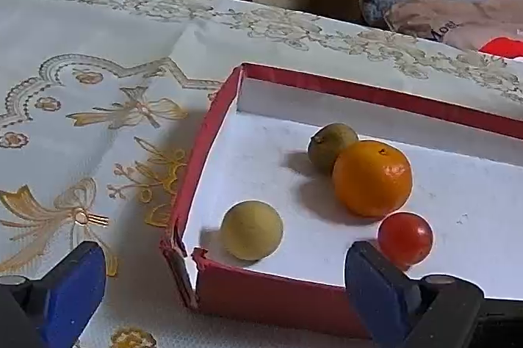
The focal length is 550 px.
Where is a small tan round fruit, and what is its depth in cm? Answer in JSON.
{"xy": [253, 229], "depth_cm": 23.5}
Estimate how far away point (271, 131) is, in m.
0.36
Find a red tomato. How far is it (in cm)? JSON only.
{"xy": [405, 236], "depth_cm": 25.0}
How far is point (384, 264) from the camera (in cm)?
12.0
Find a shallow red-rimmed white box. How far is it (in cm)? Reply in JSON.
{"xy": [502, 186], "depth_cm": 34.3}
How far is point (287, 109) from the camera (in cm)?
37.3
